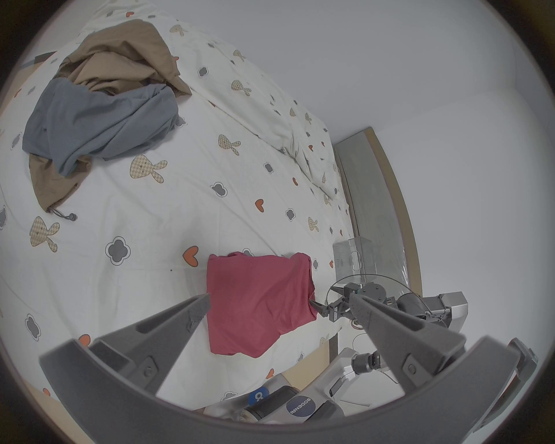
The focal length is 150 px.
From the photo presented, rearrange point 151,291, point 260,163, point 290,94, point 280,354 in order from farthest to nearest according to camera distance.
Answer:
point 290,94 → point 260,163 → point 280,354 → point 151,291

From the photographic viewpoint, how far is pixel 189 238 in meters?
0.288

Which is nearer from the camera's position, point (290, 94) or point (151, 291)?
point (151, 291)

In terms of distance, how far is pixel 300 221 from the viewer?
59.4 centimetres

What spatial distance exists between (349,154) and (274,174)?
39.84 inches

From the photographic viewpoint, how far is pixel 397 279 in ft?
2.630

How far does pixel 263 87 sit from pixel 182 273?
2.844 feet

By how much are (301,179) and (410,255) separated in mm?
889

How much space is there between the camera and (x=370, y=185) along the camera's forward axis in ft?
3.411

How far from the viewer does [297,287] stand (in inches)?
16.16

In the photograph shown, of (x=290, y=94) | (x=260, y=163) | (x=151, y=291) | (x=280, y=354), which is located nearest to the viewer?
(x=151, y=291)

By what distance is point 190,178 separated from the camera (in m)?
0.317

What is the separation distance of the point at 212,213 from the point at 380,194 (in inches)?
44.78

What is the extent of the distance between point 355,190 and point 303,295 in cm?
101.6

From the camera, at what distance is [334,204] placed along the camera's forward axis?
91.8 centimetres

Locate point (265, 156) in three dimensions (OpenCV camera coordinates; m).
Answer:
(-0.046, -0.254, 0.544)

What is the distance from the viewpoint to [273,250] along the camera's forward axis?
45.2 centimetres

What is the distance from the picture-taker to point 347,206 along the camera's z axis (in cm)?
111.5

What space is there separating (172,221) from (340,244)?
72.6 cm

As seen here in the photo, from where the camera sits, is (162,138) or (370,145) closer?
(162,138)

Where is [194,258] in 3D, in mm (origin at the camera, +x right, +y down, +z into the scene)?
(-175, 74, 285)

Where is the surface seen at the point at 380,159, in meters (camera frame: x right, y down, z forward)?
(0.847, -0.521, 1.029)

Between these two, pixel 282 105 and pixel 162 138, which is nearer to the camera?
pixel 162 138
